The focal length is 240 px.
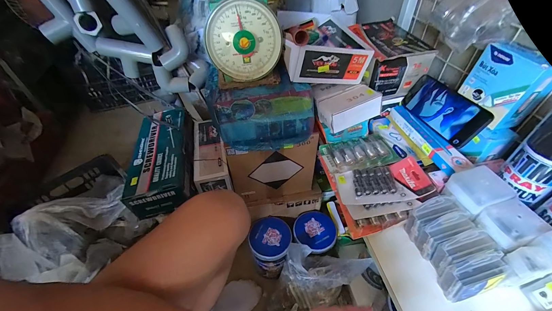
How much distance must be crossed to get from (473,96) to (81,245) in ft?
3.067

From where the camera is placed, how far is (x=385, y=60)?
0.478m

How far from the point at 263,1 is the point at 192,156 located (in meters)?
0.364

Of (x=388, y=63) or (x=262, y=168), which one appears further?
(x=262, y=168)

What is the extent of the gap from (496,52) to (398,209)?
0.962 feet

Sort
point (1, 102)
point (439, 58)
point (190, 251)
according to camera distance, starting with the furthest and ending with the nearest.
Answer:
1. point (1, 102)
2. point (439, 58)
3. point (190, 251)

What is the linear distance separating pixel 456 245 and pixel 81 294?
1.564 ft

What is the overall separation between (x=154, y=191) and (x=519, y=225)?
23.05 inches

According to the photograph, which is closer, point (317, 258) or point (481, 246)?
point (481, 246)

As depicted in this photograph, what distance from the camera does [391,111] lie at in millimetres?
543

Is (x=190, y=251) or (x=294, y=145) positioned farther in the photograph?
(x=294, y=145)

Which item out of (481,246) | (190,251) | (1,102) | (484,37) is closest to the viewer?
(190,251)

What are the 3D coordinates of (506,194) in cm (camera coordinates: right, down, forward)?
(33.0, 5.5, 34.1)

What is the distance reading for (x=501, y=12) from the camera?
14.59 inches

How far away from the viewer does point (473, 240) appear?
1.114ft

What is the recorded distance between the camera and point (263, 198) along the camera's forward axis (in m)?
0.648

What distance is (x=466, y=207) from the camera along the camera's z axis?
0.363 m

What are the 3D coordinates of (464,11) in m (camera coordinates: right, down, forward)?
(0.320, -0.245, 0.405)

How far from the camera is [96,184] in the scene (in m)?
0.885

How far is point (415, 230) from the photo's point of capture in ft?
1.254

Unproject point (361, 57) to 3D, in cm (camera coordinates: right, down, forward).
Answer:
(16.4, -18.8, 45.9)

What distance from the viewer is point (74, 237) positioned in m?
0.619

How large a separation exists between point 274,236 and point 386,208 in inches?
13.06
